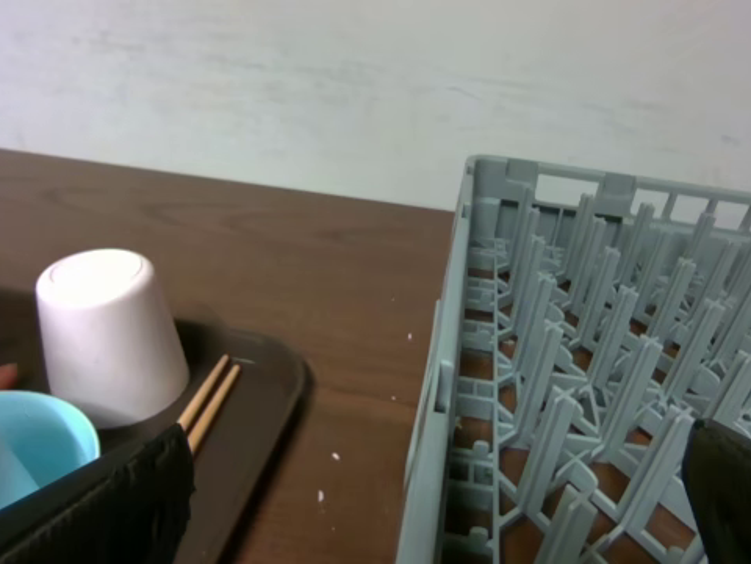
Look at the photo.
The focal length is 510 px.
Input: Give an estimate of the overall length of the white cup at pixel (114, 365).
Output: Around 10.1 centimeters long.
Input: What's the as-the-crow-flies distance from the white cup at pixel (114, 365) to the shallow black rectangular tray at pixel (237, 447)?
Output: Around 8.0 centimeters.
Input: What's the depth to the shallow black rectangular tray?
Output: I'd say 28.9 centimeters.
